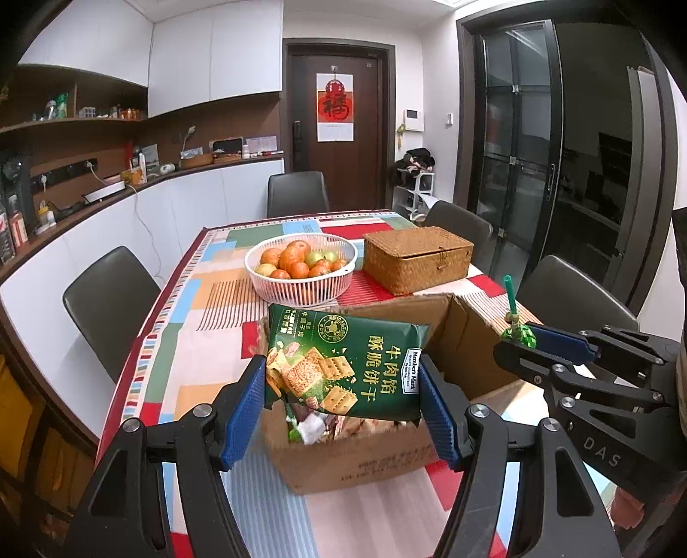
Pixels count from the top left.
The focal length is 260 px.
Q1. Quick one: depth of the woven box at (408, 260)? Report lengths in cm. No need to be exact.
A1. 53 centimetres.

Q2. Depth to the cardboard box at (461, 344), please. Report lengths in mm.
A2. 299 millimetres.

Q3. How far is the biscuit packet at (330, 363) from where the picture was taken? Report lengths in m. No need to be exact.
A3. 0.11 metres.

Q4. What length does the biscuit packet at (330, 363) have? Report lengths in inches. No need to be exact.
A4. 3 inches.

